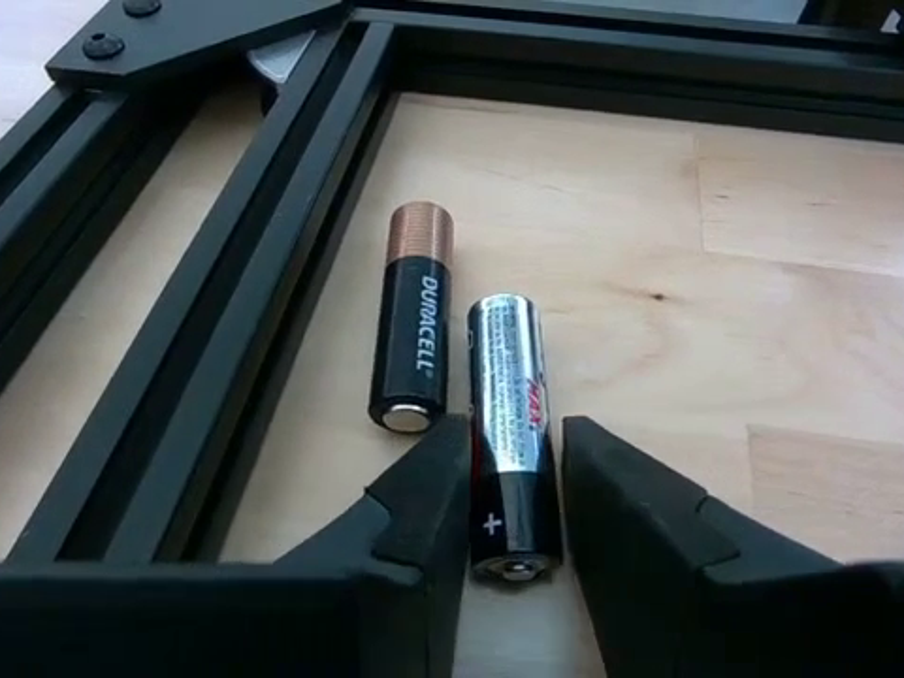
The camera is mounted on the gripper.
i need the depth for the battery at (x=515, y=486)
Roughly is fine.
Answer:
4 inches
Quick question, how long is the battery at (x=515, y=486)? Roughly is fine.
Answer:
2 inches
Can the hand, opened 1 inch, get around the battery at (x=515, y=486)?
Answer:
yes
